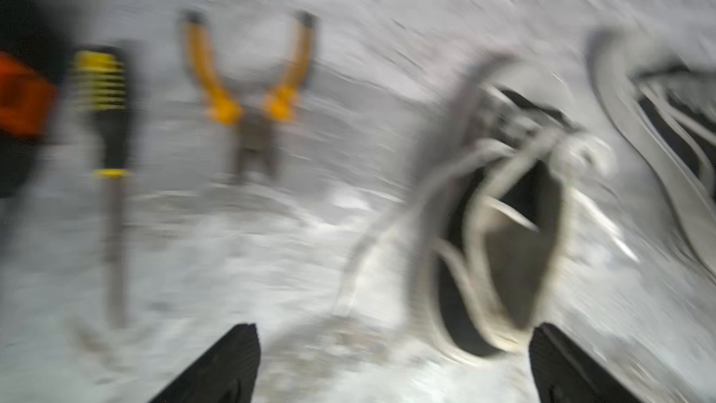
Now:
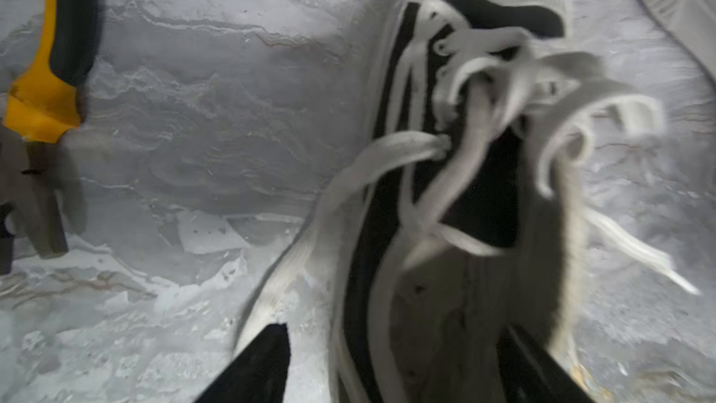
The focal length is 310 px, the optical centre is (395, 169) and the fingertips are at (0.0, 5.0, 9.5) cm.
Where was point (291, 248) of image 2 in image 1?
[393, 215]
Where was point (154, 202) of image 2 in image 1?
[320, 171]
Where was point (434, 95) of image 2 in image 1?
[505, 131]
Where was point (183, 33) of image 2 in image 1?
[353, 84]
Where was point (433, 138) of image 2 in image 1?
[509, 147]
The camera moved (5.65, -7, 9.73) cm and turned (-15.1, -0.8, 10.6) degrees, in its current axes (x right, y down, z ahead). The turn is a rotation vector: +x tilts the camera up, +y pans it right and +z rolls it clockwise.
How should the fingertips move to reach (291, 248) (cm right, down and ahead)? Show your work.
In image 1: (393, 215)
Lens distortion: small
With the camera's turn undone = (393, 215) rotated by (15.1, 0.8, -10.6) degrees = (398, 132)
Shift in y = 132 − 248 = -116 px
Pixels from centre = 132 − 169 = -37 px
Depth = (focal length × move down − pixels from centre × move ahead) ÷ shift = (310 × (-7) − (-37) × 9.73) ÷ (-116) = (-2170 − (-360.01)) ÷ (-116) = -1809.99 ÷ (-116) = 15.6 cm
Right of the camera ≈ -5.2 cm
Down from the camera ≈ 3.8 cm
From the fingertips = (right, down, depth) − fingertips = (-5.2, 3.8, 15.6) − (0.0, 5.0, 9.5) = (-5.2, -1.2, 6.1) cm
Would closing now pinch that exact spot? no
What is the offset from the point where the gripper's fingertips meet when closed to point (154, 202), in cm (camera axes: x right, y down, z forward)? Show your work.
In image 1: (320, 171)
Lens distortion: small
With the camera's turn undone = (320, 171) rotated by (15.1, 0.8, -10.6) degrees = (317, 102)
Shift in x = 317 − 154 = 163 px
Pixels from centre = 317 − 395 = -78 px
Depth = (focal length × move right − pixels from centre × move ahead) ÷ shift = (310 × 5.65 − (-78) × 9.73) ÷ 163 = (1751.5 − (-758.94)) ÷ 163 = 2510.44 ÷ 163 = 15.4 cm
Right of the camera = (x − centre x) × depth ÷ focal length = (154 − 395) × 15.4 ÷ 310 = -12.0 cm
Down from the camera = (y − centre y) × depth ÷ focal length = (202 − 169) × 15.4 ÷ 310 = 1.6 cm
From the fingertips = (right, down, depth) − fingertips = (-12.0, 1.6, 15.4) − (0.0, 5.0, 9.5) = (-12.0, -3.4, 5.9) cm
Would closing now pinch that exact spot? no
